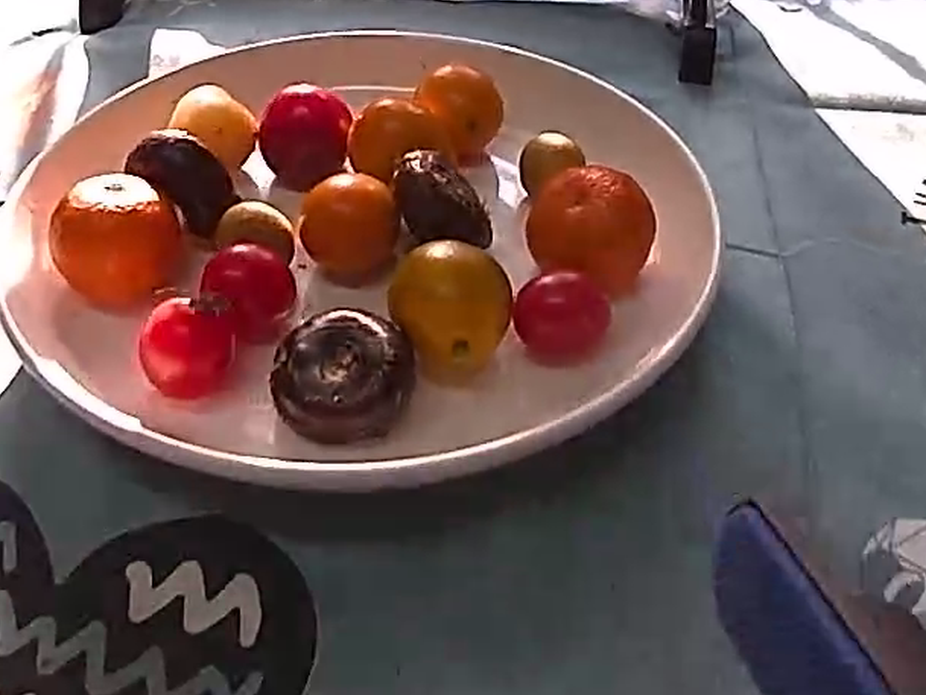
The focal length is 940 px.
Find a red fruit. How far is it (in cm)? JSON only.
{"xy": [309, 126], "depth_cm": 36.7}
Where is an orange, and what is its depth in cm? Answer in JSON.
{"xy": [587, 222], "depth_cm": 30.1}
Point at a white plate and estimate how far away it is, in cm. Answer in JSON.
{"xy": [250, 429], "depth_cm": 27.7}
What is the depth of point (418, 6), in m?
0.512
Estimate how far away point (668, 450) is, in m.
0.264
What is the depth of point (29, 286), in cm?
31.3
